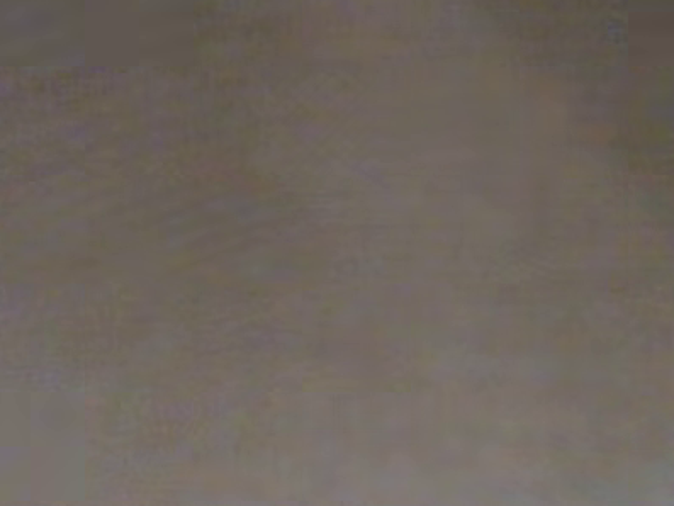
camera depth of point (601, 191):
8.0 cm
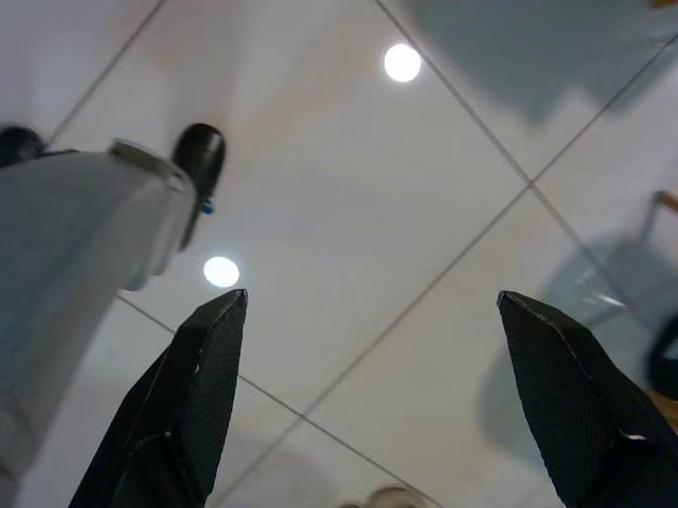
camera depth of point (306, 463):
79.5 cm
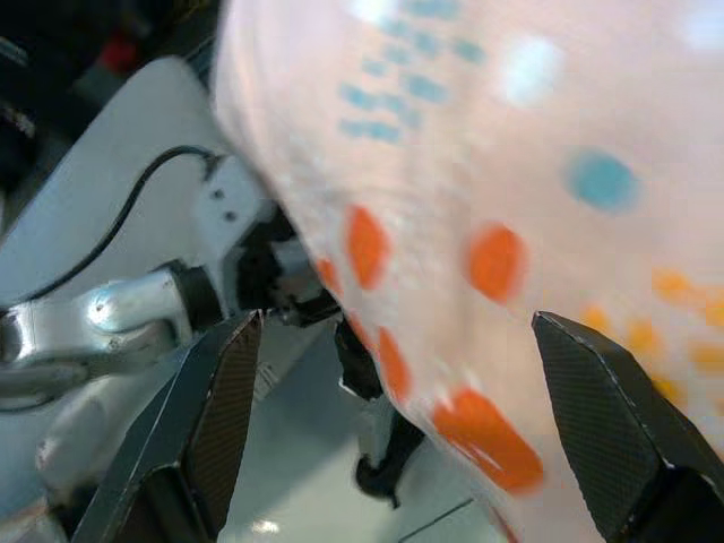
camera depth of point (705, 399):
10.3 cm
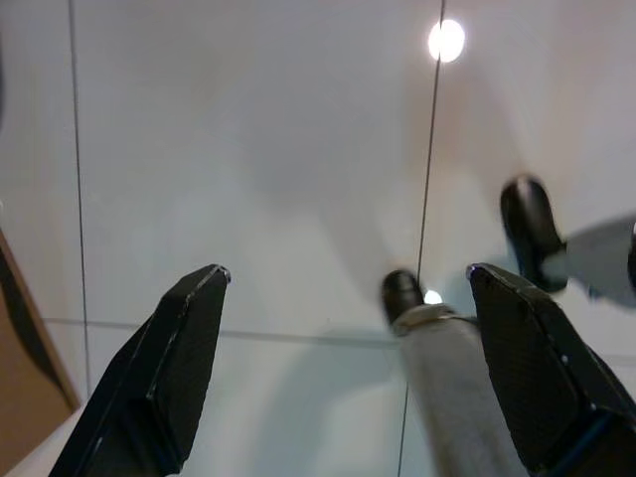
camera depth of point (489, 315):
10.3 cm
